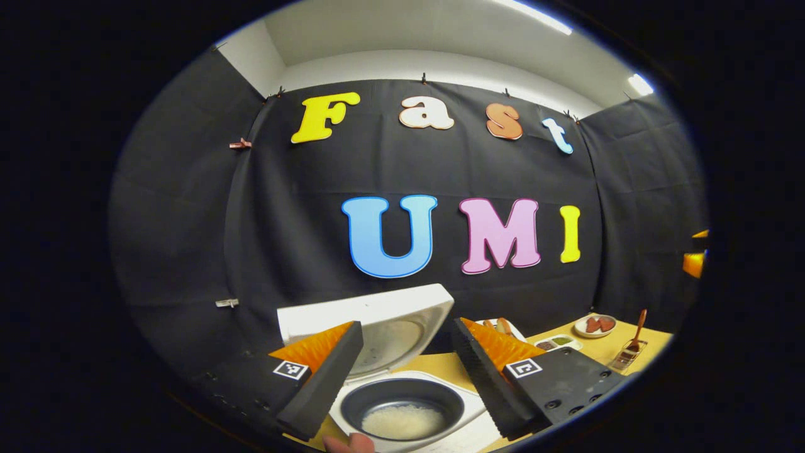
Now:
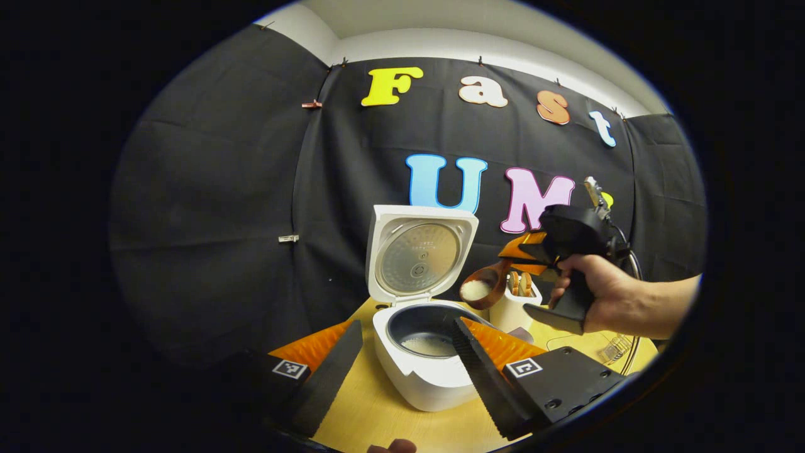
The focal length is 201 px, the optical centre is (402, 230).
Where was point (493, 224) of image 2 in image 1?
[453, 268]
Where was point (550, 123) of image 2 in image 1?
[502, 139]
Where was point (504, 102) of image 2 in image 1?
[450, 122]
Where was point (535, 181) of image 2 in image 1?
[494, 210]
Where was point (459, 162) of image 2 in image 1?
[404, 202]
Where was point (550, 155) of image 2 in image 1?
[506, 176]
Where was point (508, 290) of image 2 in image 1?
hidden
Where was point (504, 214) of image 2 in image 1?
[464, 255]
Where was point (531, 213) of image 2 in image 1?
[494, 248]
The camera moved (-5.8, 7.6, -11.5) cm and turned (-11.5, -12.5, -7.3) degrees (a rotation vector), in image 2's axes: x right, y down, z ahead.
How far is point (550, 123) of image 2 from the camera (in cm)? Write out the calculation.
Same point in image 1: (502, 139)
Lens distortion: too large to triangulate
Depth ≈ 62.4 cm
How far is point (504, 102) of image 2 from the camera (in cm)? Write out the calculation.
Same point in image 1: (450, 122)
Lens distortion: too large to triangulate
Depth ≈ 66.4 cm
